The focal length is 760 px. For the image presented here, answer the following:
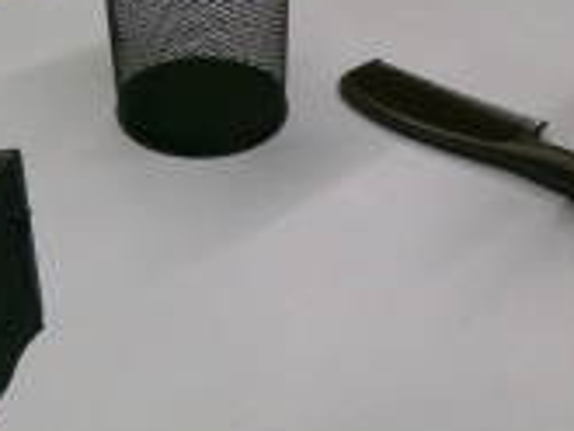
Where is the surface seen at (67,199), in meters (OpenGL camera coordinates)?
(-0.091, 0.007, -0.326)

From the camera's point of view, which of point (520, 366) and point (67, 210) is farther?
point (67, 210)

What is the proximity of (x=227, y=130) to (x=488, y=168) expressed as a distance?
4.86 inches

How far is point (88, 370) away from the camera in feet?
0.857

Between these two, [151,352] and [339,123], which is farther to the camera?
[339,123]

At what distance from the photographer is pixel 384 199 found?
0.332m

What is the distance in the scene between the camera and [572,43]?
17.68 inches

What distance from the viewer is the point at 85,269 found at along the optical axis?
29.7 centimetres

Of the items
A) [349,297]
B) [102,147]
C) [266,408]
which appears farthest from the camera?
[102,147]

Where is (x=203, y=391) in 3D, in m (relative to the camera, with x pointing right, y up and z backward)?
(-0.027, -0.058, -0.256)

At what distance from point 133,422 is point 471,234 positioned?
155 mm

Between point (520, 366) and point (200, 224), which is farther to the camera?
point (200, 224)

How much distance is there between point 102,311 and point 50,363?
1.05 inches

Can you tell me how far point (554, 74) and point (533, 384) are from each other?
22.3cm

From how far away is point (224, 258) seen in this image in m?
0.303

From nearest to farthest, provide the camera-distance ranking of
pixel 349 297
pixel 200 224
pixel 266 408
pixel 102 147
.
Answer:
pixel 266 408, pixel 349 297, pixel 200 224, pixel 102 147

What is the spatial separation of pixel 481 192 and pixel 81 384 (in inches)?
7.36

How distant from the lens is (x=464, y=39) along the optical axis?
1.463ft

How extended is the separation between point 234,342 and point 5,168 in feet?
0.631

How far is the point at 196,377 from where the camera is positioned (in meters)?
0.260

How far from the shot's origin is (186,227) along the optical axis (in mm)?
315

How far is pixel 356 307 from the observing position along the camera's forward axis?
0.932 feet

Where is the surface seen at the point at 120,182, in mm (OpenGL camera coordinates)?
(-72, 15, -337)
